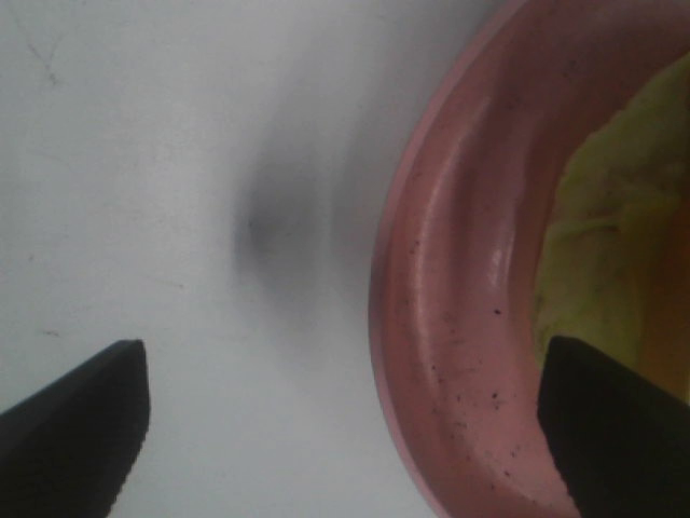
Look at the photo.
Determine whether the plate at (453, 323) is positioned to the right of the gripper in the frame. yes
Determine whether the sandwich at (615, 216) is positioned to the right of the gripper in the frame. yes
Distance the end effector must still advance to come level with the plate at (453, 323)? 38 mm
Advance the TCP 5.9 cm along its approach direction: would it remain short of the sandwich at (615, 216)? no
